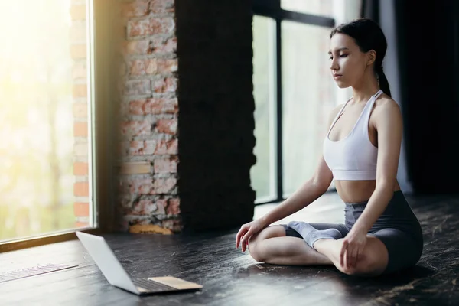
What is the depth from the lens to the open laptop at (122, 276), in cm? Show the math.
Edge pixels: (75, 232), (193, 290)
Actual size parallel to the image plane: about 40.9 cm
Apparent size = sqrt((193 - 75)^2 + (290 - 232)^2) = 131 px
Focal length: about 740 px
Depth = focal length * actual size / apparent size = 740 * 40.9 / 131 = 231.0 cm
